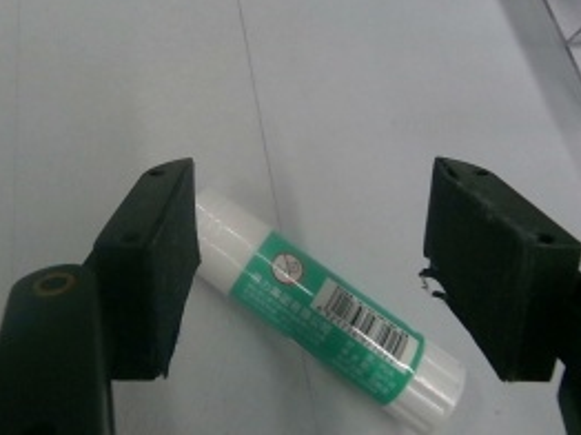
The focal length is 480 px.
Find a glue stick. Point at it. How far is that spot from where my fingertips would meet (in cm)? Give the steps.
Where the fingertips would meet: at (307, 195), depth ≈ 11.2 cm
Glue stick: at (256, 267), depth ≈ 14.5 cm
Forward = object depth − fingertip depth = 14.5 − 11.2 = 3.3 cm
Right of the fingertips ≈ -1.3 cm
Down from the fingertips ≈ 2.3 cm
Total distance = √(forward² + right² + down²) = √(3.3² + (-1.3)² + 2.3²) = 4.2 cm
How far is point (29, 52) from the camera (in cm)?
19.3
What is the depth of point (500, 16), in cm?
21.9
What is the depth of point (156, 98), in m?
0.190
